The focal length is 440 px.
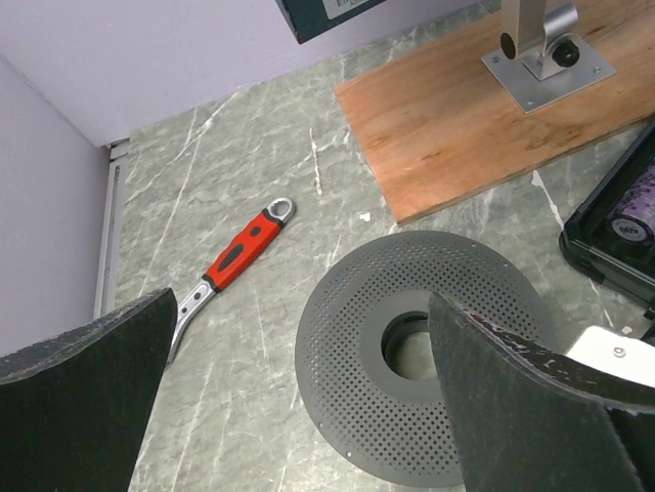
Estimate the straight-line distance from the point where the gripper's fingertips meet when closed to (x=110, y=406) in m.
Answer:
0.066

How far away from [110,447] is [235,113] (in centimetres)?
57.6

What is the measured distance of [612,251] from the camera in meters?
0.370

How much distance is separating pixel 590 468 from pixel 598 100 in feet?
1.625

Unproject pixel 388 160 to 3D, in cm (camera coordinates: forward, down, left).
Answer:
(49.8, -9.6, -6.8)

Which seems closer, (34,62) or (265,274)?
(265,274)

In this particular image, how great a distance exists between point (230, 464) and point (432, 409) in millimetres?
207

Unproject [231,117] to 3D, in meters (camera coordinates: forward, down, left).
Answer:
(0.621, -0.181, 0.135)

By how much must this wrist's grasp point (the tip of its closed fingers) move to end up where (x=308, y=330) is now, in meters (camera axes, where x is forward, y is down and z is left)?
(0.226, 0.053, 0.007)

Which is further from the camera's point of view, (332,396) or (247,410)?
(247,410)

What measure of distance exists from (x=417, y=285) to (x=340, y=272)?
0.068 metres

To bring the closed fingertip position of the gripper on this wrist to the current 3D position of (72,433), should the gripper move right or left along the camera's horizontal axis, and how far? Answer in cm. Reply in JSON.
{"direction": "left", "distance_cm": 4.2}

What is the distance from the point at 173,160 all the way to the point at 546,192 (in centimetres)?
47.3

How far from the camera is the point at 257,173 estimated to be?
560 mm

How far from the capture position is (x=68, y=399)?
85 millimetres

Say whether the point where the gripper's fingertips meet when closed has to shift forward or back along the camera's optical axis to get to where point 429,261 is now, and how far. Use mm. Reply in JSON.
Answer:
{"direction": "forward", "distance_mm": 223}

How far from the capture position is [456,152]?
0.477 meters

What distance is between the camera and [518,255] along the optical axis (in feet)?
1.379

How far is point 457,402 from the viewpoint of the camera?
118 millimetres

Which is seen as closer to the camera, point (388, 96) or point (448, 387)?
point (448, 387)

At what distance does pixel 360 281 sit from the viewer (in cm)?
38.2

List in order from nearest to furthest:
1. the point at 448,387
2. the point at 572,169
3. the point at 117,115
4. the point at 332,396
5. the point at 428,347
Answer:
the point at 448,387 < the point at 332,396 < the point at 428,347 < the point at 572,169 < the point at 117,115

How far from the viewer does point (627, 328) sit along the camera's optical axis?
1.206 feet

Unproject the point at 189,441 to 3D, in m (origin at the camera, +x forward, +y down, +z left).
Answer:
(0.430, 0.193, 0.136)

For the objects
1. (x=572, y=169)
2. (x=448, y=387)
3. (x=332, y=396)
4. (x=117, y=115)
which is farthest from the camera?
(x=117, y=115)

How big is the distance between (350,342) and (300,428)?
0.109 metres

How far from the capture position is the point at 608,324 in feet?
1.225
